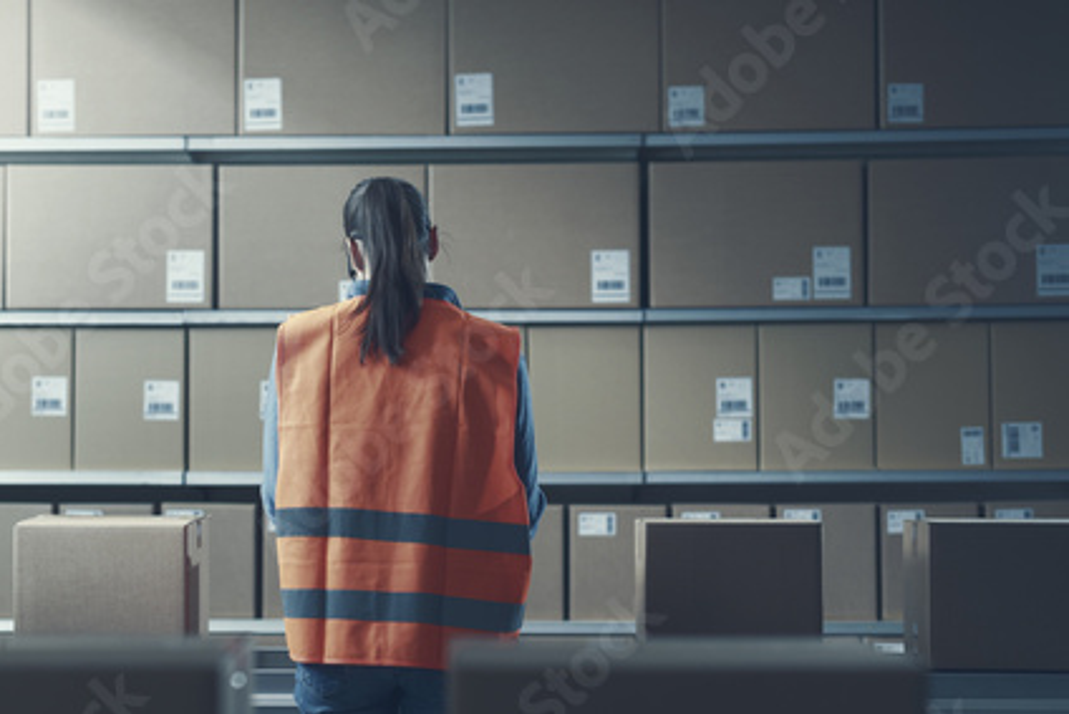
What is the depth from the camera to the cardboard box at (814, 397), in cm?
219.1
